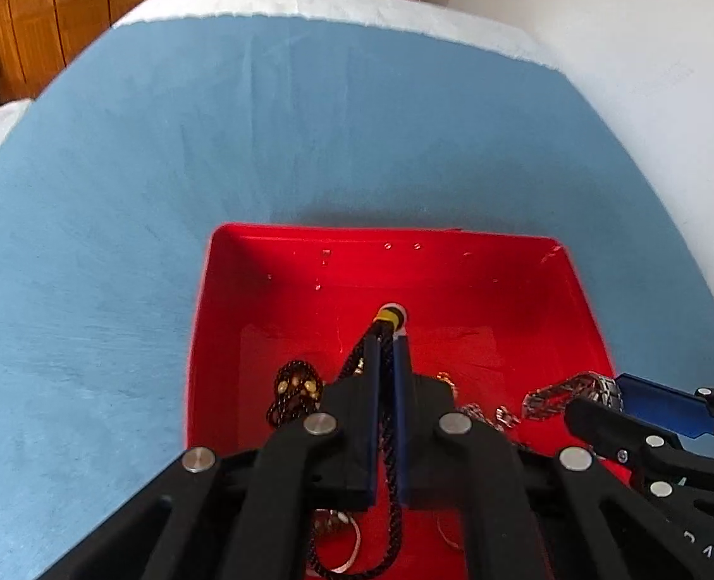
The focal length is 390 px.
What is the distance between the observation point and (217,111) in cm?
37.3

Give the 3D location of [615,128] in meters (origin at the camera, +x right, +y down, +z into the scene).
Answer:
(0.521, -0.318, 0.609)

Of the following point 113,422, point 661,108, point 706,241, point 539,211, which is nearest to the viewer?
point 113,422

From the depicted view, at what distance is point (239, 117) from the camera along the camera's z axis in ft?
1.221

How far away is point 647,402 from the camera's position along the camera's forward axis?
126mm

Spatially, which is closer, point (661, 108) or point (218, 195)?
point (218, 195)

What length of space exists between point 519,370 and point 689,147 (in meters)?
0.542

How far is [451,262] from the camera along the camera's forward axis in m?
0.262

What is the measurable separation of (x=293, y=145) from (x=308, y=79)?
0.144 meters

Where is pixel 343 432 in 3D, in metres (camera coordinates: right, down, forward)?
(-0.003, 0.031, 0.080)

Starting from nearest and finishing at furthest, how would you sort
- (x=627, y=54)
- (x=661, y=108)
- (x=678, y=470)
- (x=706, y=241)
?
1. (x=678, y=470)
2. (x=706, y=241)
3. (x=661, y=108)
4. (x=627, y=54)

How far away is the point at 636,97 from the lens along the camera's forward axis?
534mm

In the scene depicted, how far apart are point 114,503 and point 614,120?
0.924 metres

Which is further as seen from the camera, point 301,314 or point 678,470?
point 301,314

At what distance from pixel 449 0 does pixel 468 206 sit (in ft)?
5.650

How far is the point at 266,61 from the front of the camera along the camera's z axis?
44.9 cm

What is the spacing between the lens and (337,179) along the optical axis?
0.343 m

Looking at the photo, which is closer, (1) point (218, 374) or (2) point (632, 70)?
(1) point (218, 374)

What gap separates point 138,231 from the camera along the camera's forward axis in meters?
0.280

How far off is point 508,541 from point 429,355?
220 millimetres

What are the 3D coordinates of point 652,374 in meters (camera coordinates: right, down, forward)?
(0.280, 0.088, 0.287)

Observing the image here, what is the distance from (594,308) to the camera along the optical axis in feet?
1.038

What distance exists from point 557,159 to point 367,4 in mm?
552
